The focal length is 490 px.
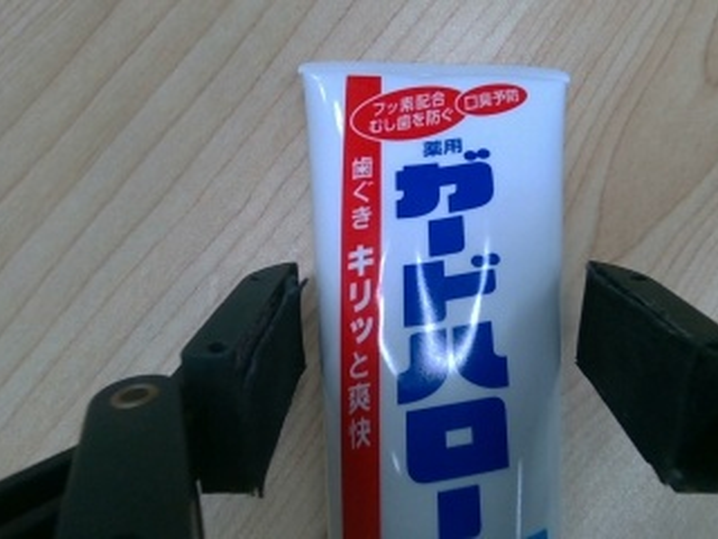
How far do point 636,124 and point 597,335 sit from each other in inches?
2.43

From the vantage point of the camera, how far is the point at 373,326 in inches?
3.64

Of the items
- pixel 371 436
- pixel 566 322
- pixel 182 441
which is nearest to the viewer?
pixel 182 441

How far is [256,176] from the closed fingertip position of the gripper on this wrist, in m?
0.051

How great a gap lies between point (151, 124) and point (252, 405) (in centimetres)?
8.2

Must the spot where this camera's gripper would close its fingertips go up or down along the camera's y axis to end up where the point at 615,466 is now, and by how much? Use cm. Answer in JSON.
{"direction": "down", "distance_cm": 3.8}

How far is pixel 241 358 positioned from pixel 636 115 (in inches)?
4.28

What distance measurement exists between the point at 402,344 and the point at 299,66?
2.68 inches

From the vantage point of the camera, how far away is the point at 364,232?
9.6cm

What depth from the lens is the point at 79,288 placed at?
11.7cm

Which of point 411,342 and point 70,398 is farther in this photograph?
point 70,398

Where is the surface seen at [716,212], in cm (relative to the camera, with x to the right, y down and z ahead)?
(8.7, -1.4, 11.2)

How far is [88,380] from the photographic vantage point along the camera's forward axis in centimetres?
11.5

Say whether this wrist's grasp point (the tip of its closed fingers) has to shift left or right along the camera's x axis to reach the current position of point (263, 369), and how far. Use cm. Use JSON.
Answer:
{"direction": "left", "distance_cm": 3.1}

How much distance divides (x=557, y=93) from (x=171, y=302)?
100 mm

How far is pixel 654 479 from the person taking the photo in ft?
0.352

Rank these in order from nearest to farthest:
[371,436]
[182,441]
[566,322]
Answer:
1. [182,441]
2. [371,436]
3. [566,322]

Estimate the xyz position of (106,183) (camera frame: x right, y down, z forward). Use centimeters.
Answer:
(-6.0, -2.1, 11.9)

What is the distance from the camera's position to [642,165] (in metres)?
0.114

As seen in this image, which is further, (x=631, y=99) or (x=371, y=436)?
(x=631, y=99)

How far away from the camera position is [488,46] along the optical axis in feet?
0.388

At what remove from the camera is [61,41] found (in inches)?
4.84

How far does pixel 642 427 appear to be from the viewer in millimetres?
74

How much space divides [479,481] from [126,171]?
0.342ft

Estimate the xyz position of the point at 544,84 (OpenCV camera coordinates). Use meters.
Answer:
(0.041, -0.041, 0.106)

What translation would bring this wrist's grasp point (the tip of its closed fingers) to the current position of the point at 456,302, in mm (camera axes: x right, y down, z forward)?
(2, -1, -20)
